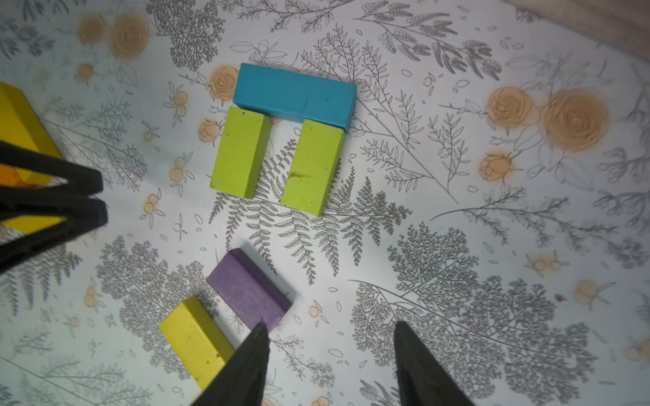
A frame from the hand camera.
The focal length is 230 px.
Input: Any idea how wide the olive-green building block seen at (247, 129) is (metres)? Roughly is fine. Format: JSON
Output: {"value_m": 0.03}
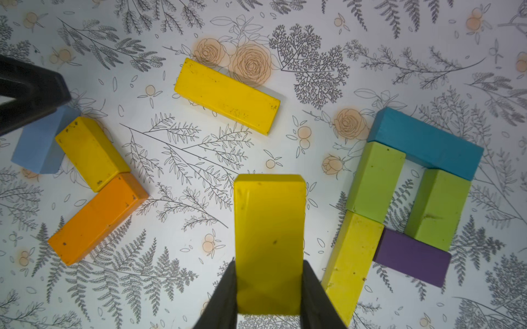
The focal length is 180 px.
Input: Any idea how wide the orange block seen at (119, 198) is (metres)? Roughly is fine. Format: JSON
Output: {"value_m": 0.03}
